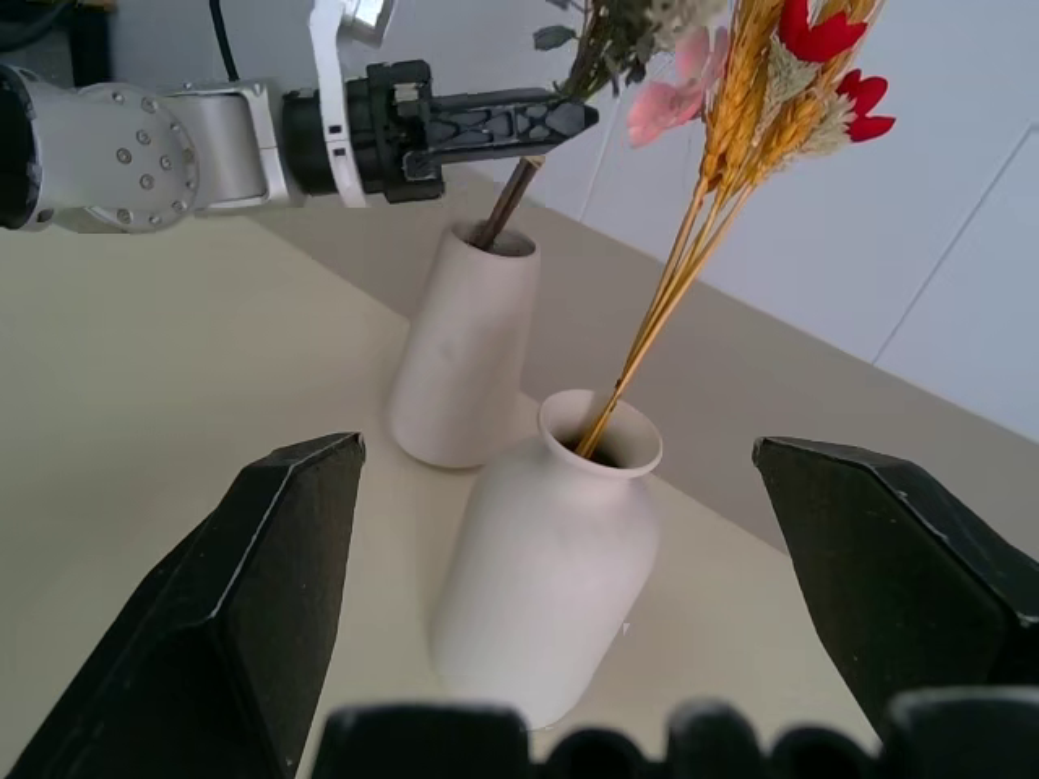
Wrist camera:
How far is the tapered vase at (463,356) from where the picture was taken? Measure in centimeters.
Approx. 35.9 cm
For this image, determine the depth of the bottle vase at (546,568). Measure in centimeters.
Approx. 23.3 cm
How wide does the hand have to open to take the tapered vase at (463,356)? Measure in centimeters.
Approx. 6.9 cm
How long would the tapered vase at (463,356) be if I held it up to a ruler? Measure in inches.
Approx. 5.8 in
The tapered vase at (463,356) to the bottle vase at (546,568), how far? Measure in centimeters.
Approx. 15.6 cm
